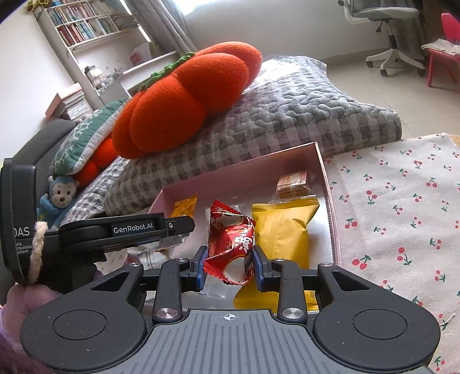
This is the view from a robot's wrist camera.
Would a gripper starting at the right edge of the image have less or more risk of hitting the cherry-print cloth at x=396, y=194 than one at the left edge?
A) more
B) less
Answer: A
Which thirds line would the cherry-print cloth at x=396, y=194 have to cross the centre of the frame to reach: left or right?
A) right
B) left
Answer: B
